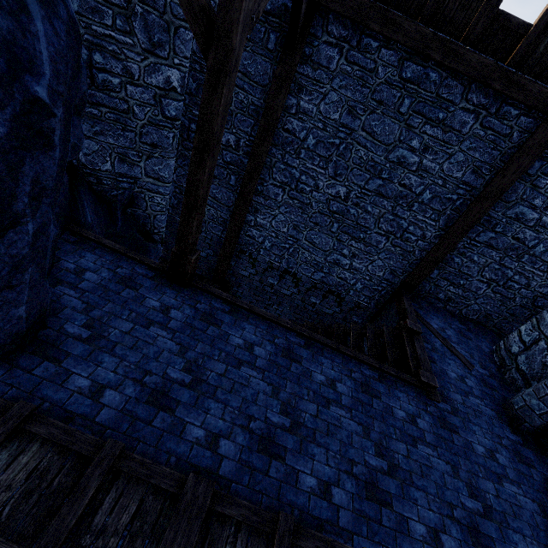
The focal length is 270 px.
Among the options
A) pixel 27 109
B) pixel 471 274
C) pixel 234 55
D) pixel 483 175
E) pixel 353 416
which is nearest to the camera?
pixel 27 109

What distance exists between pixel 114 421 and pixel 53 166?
2.88 meters

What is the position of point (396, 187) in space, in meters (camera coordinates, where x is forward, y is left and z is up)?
(6.48, -2.91, 2.06)

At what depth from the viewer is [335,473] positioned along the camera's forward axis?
3529mm

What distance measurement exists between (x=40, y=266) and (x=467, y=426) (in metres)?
7.04

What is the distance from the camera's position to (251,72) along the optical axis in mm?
5891

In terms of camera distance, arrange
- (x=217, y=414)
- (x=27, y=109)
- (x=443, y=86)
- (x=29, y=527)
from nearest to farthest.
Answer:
(x=29, y=527), (x=27, y=109), (x=217, y=414), (x=443, y=86)

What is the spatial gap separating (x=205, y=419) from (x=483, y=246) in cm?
735

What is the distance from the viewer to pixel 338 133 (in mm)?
6145

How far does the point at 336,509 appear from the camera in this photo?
10.6ft

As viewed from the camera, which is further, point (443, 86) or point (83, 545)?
point (443, 86)

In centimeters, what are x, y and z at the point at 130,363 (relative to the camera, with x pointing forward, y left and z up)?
(364, 190, -119)

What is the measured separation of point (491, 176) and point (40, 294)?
8.35 meters

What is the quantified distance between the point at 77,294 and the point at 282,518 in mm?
4004

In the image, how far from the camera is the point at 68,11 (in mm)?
2879

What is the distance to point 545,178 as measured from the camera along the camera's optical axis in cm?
575

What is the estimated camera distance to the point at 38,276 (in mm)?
3219

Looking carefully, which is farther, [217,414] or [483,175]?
[483,175]

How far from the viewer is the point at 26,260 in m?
3.00

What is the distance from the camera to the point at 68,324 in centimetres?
373

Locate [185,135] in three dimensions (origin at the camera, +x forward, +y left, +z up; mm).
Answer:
(6926, 2240, 3495)

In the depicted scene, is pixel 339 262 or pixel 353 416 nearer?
pixel 353 416

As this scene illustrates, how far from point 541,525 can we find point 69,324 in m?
7.35
